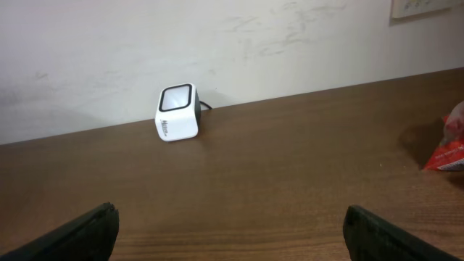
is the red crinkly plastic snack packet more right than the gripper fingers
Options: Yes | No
Yes
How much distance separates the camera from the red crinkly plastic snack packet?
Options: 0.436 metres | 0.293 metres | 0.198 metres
0.293 metres
